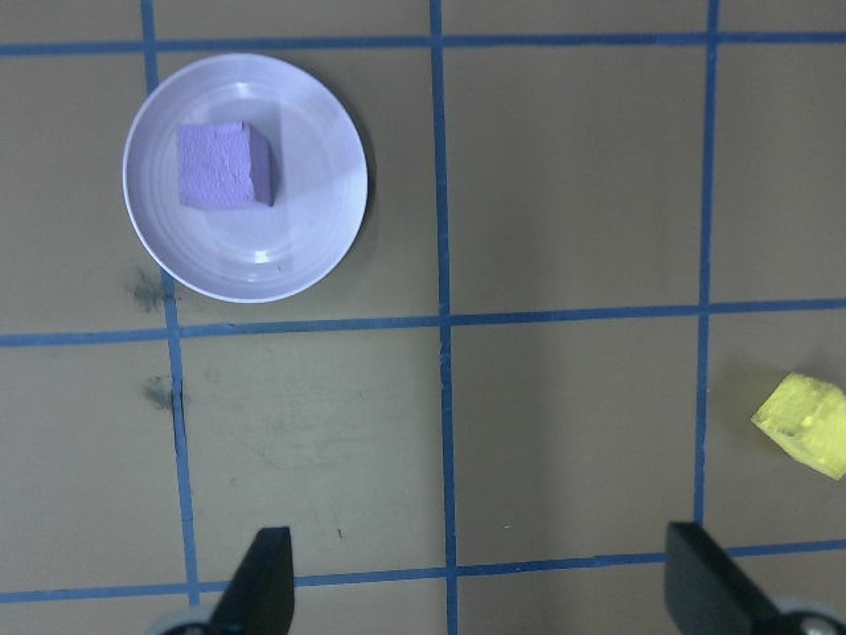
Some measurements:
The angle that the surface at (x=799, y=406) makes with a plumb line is 2°.
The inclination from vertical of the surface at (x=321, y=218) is 80°.
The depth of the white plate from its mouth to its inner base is 0.022 m.
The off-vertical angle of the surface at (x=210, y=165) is 89°.
